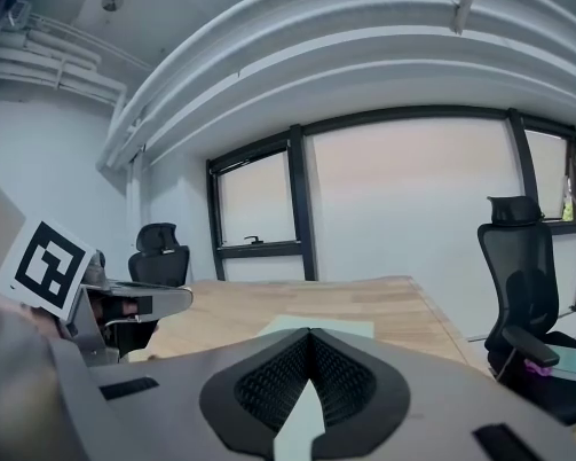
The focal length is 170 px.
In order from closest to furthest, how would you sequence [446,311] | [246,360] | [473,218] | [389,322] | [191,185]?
[246,360], [389,322], [473,218], [446,311], [191,185]

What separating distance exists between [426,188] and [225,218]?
1530mm

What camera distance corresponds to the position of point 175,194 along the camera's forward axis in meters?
1.340

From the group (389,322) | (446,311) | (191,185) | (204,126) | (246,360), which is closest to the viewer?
(246,360)

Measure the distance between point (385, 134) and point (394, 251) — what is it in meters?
0.752

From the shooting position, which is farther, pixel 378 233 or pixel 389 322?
pixel 378 233

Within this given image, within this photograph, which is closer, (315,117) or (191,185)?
(315,117)

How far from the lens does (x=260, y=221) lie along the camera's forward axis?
1349 mm

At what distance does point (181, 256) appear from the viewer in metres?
1.136

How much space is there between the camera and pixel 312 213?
1145 mm

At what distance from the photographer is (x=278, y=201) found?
4.163ft

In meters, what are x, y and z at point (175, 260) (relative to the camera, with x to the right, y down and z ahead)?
(-0.758, 0.192, 1.086)

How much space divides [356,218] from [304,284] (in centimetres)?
54.9

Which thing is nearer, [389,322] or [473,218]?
[389,322]

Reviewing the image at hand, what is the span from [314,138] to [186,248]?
3.909 ft

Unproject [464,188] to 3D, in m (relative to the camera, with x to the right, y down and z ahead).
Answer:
(1.046, -0.277, 0.730)

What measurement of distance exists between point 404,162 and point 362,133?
1.090ft

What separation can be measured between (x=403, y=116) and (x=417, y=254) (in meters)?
0.885

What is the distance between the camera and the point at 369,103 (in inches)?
34.19

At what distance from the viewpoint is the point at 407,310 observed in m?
0.394

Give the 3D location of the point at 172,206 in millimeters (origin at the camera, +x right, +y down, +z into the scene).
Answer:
(-975, -204, 1367)

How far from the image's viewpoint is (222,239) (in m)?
1.530

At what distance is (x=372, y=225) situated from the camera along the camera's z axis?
0.996 meters
